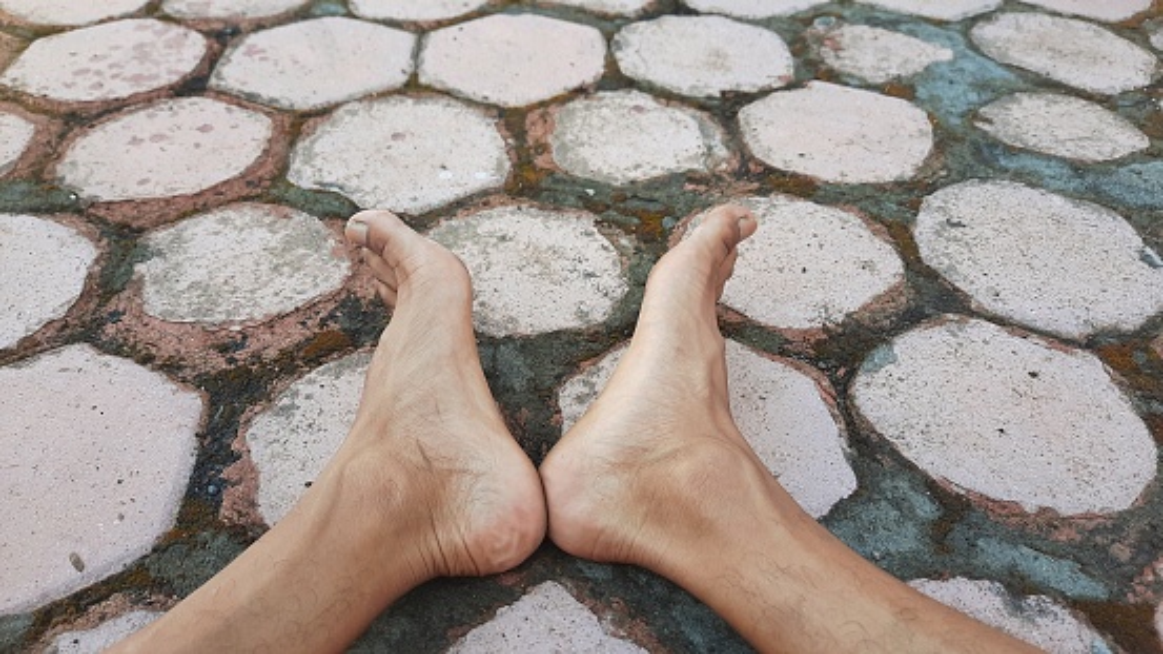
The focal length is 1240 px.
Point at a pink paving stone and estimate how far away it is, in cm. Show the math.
Pixel: (165, 150)
Edges: (57, 173), (270, 129)
Size in pixels = sqrt((270 - 57)^2 + (173 - 129)^2) = 217 px
Real size ≈ 21.4 cm
Distance = focal length * real size / size in pixels = 1240 * 21.4 / 217 = 122.3 cm
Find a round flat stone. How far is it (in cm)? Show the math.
Pixel: (1008, 417)
Edges: (861, 366), (1153, 469)
Size in pixels = sqrt((1153 - 861)^2 + (469 - 366)^2) = 310 px
Real size ≈ 24.7 cm
Distance = focal length * real size / size in pixels = 1240 * 24.7 / 310 = 98.8 cm
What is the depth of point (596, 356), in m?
1.030
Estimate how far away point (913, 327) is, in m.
1.061
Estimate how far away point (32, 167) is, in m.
1.195
